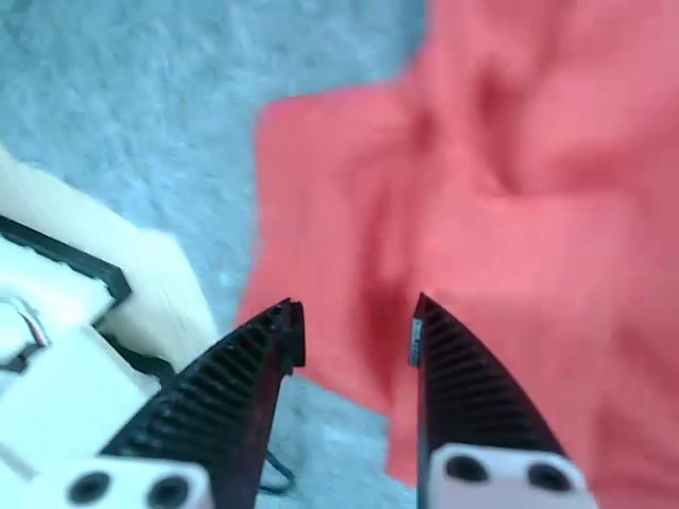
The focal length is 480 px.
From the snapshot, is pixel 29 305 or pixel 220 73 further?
pixel 29 305

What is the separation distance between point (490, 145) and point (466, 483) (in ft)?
0.264

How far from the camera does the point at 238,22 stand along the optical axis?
0.119 meters

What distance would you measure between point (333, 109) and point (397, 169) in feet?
0.077

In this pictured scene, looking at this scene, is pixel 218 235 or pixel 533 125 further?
pixel 218 235

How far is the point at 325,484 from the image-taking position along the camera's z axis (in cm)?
24.5

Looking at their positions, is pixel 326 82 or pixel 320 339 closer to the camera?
pixel 326 82

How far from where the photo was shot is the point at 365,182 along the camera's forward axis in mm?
136

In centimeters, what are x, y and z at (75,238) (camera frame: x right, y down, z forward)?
(-9.3, -0.4, 17.5)

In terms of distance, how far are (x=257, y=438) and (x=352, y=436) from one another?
4.94 inches

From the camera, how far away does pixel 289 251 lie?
0.512 feet

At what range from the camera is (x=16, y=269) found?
17.1 centimetres

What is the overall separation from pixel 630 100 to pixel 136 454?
0.121 m

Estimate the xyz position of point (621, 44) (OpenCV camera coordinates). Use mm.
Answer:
(60, -43, 101)

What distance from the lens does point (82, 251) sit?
17.7cm

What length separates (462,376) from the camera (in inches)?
3.99

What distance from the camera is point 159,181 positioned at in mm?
153

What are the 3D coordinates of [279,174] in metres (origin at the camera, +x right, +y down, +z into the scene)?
(-0.016, -0.022, 0.141)

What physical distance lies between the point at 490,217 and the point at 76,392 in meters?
0.145

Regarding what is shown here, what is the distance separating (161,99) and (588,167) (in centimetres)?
11.3

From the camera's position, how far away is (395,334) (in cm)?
16.0
